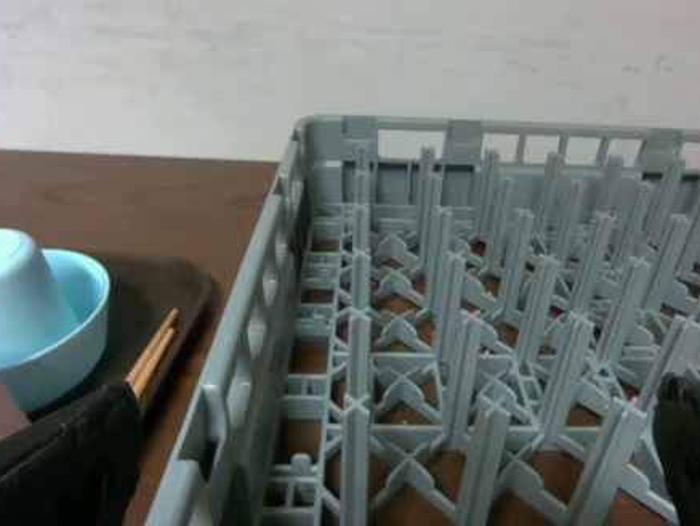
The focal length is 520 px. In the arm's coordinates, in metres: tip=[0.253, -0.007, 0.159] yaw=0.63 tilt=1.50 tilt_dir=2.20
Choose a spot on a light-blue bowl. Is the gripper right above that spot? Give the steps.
Light-blue bowl: at (40, 379)
Where the gripper would land: below the image
Error right in the image: about -0.185 m
Error up in the image: about 0.138 m
Image right, in the arm's axes = (cos(yaw), sin(yaw)) = (cos(0.63), sin(0.63)) = (0.808, 0.589)
Image up, in the arm's axes = (-sin(yaw), cos(yaw)) = (-0.589, 0.808)
Move = error right * image right + error up * image up = -0.185 * (0.808, 0.589) + 0.138 * (-0.589, 0.808) = (-0.231, 0.003) m
Target = tip + move = (0.253, -0.007) + (-0.231, 0.003) = (0.022, -0.004) m
Distance to move = sqrt((-0.231)^2 + 0.003^2) = 0.231 m
Lined up (within 0.02 m)? 0.231 >= 0.02, so no
